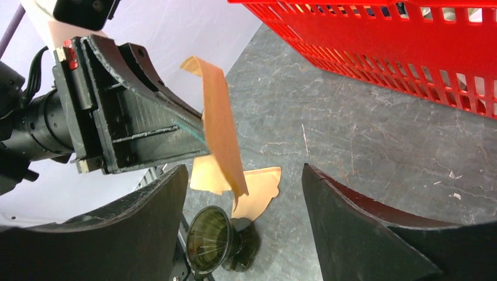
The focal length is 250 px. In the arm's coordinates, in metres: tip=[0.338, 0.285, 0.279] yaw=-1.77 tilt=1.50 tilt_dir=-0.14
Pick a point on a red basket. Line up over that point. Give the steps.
Red basket: pixel (423, 57)
Going straight down, the gripper lands at: (375, 243)
Offset right in the image ≈ 0.122 m
Offset up in the image ≈ 0.135 m
Image right, in the arm's axes = (cos(yaw), sin(yaw)) = (cos(-1.77), sin(-1.77)) = (-0.198, -0.980)
Image up, in the arm's axes = (-sin(yaw), cos(yaw)) = (0.980, -0.198)
Move = offset right · image right + offset up · image up = 0.122 · (-0.198, -0.980) + 0.135 · (0.980, -0.198) = (0.108, -0.146) m
Target = tip + move = (0.338, 0.285) + (0.108, -0.146) = (0.446, 0.139) m
Distance to move = √(0.108² + (-0.146)²) = 0.182 m
Lined up to begin with (within 0.02 m)? 0.182 ≥ 0.02, so no
